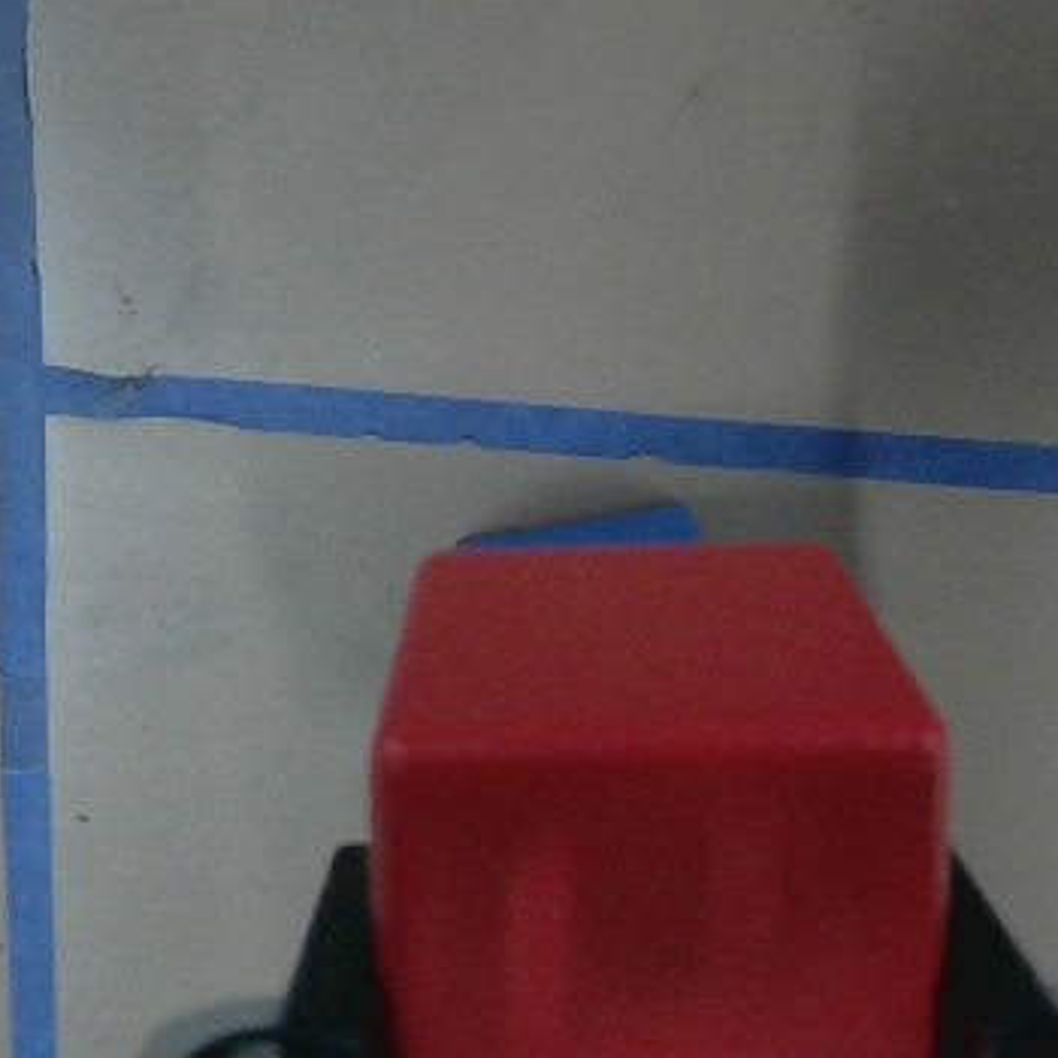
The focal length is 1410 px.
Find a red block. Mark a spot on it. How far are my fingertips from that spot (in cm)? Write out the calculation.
Where the fingertips would meet: at (638, 917), depth ≈ 16.0 cm
Red block: at (660, 760), depth ≈ 12.1 cm
Ahead = object depth - fingertip depth = 12.1 - 16.0 = -3.9 cm
Right of the fingertips ≈ -0.1 cm
Down from the fingertips ≈ -2.8 cm
Distance = √(ahead² + right² + down²) = √((-3.9)² + (-0.1)² + (-2.8)²) = 4.8 cm
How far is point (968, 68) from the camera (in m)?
0.252
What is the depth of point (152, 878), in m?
0.305
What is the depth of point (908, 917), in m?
0.125
